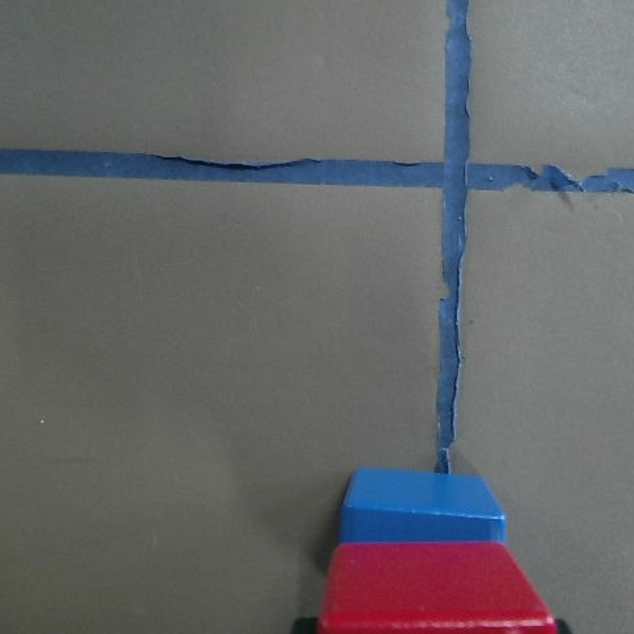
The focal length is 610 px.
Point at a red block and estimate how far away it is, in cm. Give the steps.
Position in the image: (408, 588)
Edge pixels: (326, 588), (532, 588)
Apparent span = 532 − 326 = 206 px
True span ≈ 4.9 cm
Depth = focal length × true span ÷ apparent span = 610 × 4.9 ÷ 206 = 14.5 cm
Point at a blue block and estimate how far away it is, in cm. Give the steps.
Position in the image: (391, 505)
Edge pixels: (344, 505), (499, 505)
Apparent span = 499 − 344 = 155 px
True span ≈ 4.9 cm
Depth = focal length × true span ÷ apparent span = 610 × 4.9 ÷ 155 = 19.3 cm
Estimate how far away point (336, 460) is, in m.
0.234
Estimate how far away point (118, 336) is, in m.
0.235
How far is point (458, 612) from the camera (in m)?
0.136
